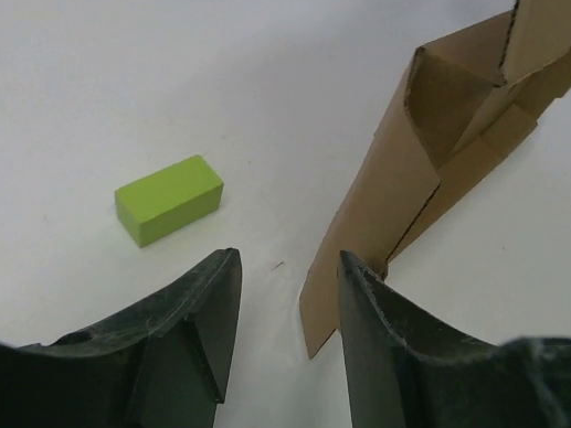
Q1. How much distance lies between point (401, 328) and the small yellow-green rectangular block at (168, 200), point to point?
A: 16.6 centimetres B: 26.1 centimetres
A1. A

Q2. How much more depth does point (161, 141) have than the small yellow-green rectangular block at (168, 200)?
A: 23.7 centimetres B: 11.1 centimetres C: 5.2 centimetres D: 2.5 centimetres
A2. C

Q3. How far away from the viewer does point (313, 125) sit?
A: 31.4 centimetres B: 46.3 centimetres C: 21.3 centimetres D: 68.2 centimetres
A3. A

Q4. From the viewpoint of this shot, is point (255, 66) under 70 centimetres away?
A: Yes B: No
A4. A

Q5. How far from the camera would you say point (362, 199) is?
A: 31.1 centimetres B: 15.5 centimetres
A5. B

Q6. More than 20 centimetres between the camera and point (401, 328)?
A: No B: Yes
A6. A

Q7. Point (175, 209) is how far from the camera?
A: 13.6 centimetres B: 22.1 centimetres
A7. B

